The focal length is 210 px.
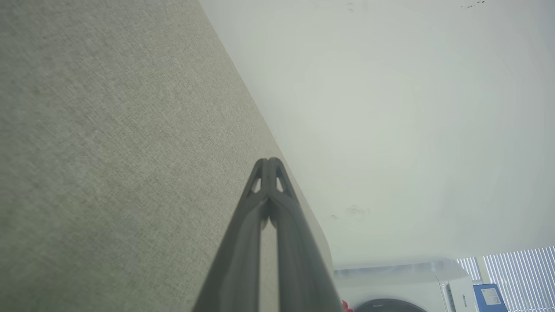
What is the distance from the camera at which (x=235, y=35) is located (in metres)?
0.541

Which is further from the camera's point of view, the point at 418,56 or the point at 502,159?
the point at 502,159

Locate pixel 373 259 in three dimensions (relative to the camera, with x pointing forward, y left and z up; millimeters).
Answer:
(1082, -505, -584)

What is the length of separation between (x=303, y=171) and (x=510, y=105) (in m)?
0.642

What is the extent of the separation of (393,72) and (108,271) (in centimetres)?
65.8

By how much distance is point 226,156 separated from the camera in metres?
0.268

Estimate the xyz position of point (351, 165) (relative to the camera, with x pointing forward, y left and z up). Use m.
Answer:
(0.745, -0.265, -0.063)

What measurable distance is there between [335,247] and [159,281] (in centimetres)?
105.0

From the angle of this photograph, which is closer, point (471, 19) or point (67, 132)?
point (67, 132)

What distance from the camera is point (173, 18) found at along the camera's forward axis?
0.254m

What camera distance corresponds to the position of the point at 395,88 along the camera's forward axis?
58.0 cm

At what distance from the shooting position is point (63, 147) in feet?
0.402

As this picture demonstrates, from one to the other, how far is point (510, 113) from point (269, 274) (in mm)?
803

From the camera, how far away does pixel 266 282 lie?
26.9cm

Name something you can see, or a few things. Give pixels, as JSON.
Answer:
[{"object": "dark round door", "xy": [390, 306]}]

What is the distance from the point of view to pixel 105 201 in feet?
0.445

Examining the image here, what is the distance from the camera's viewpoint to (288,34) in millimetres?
528

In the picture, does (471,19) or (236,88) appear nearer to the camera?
(236,88)
